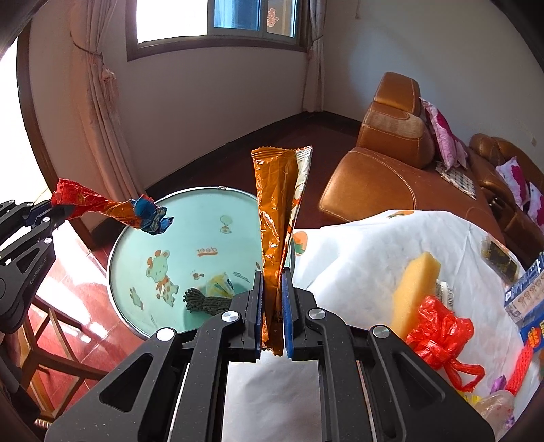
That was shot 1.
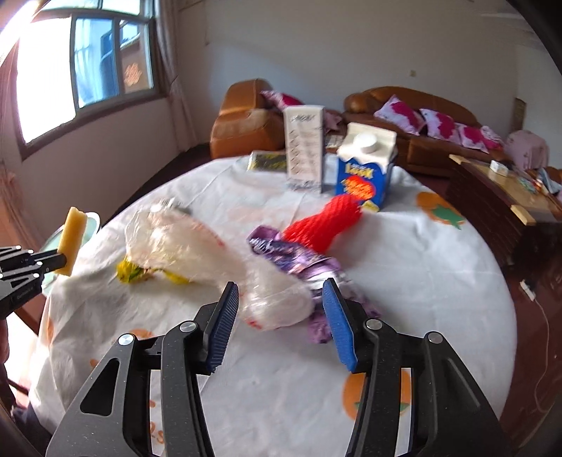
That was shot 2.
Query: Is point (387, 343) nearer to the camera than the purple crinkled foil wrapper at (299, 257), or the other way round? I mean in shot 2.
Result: point (387, 343)
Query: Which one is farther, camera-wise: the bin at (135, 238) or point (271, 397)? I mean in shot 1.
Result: the bin at (135, 238)
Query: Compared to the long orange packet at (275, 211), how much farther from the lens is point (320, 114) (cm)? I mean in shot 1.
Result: approximately 211.1 centimetres
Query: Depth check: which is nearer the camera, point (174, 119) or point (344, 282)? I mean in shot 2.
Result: point (344, 282)
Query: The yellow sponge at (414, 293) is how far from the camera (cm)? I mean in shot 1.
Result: approximately 14.2 centimetres
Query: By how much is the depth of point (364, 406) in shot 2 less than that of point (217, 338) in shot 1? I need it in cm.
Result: 2.2 centimetres
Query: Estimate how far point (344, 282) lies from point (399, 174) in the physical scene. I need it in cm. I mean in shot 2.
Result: approximately 29.6 centimetres
